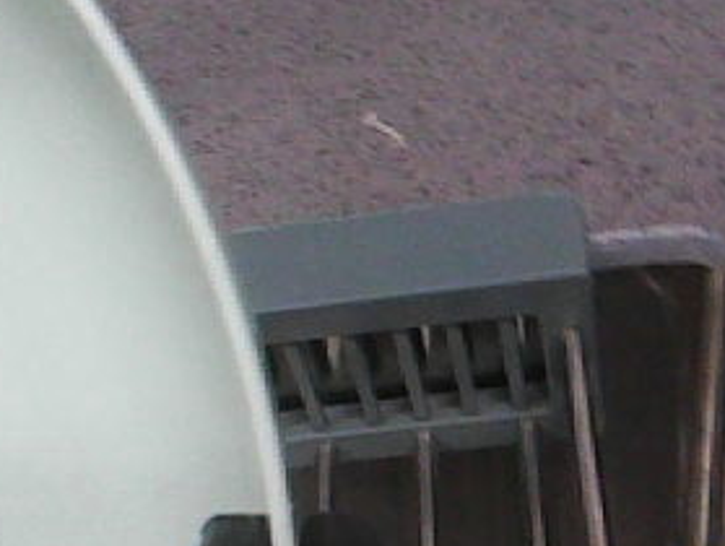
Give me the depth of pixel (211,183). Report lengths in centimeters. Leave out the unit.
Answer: 46.3
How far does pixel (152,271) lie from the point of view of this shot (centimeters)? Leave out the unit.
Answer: 12.9
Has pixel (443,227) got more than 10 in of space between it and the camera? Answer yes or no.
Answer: Yes.
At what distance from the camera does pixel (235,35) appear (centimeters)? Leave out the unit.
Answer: 52.2
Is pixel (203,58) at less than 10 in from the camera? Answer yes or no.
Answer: No.
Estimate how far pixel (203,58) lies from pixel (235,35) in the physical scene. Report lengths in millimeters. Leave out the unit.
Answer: 17
